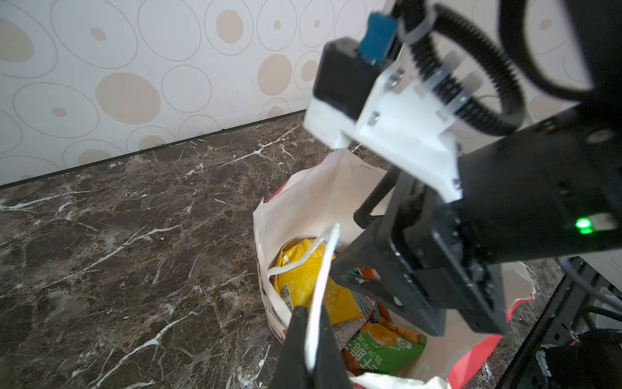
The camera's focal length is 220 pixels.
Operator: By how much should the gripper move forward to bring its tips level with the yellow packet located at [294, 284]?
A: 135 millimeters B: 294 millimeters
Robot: A
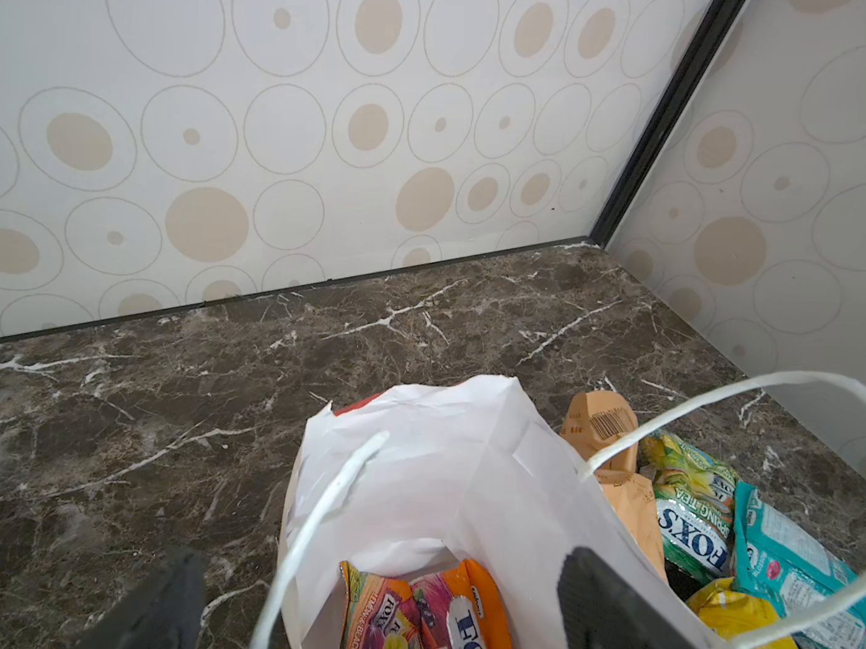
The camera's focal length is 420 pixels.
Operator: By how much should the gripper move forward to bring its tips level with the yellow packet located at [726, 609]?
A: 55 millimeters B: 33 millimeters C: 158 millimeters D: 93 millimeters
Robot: C
